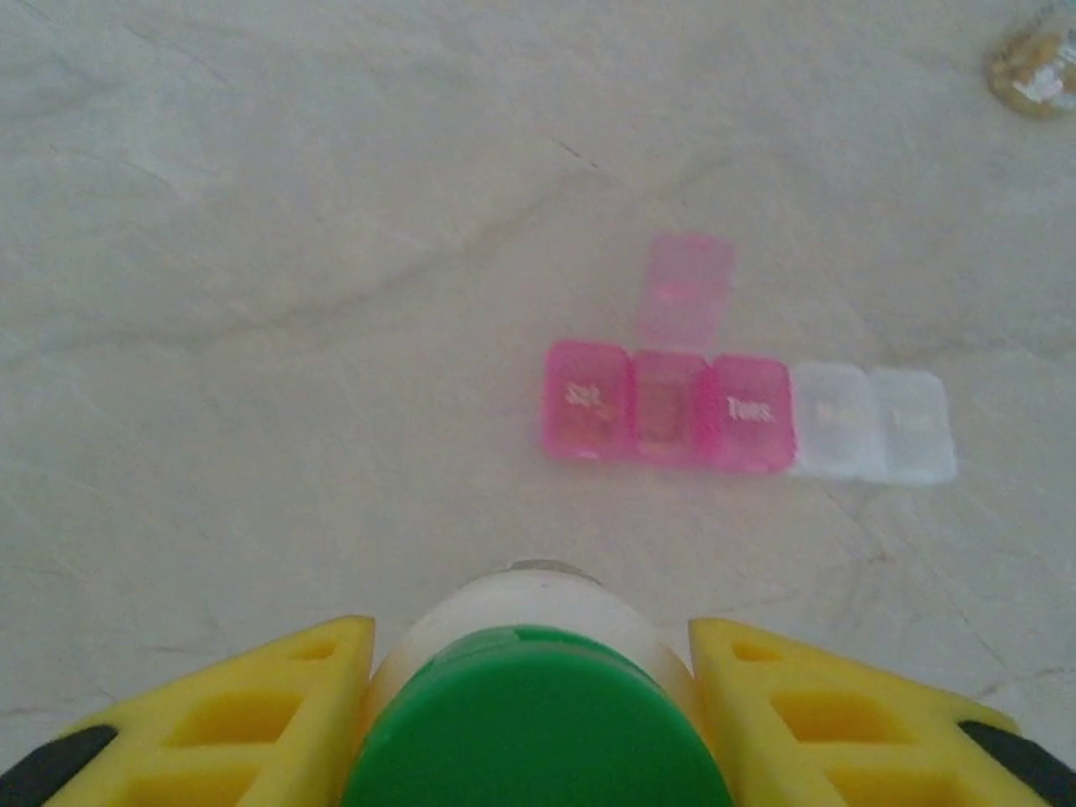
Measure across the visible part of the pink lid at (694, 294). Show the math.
Physical span: about 3.2 cm
Opposite edges: (645, 284), (724, 301)
Apparent span = sqrt((724 - 645)^2 + (301 - 284)^2) = 81 px
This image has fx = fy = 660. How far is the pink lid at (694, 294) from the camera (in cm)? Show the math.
Depth = focal length * physical span / apparent span = 660 * 3.2 / 81 = 26.1 cm
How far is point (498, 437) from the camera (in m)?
0.24
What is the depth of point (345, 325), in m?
0.24
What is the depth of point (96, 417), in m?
0.23
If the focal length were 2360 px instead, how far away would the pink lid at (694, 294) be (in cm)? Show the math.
Depth = focal length * physical span / apparent span = 2360 * 3.2 / 81 = 93.2 cm
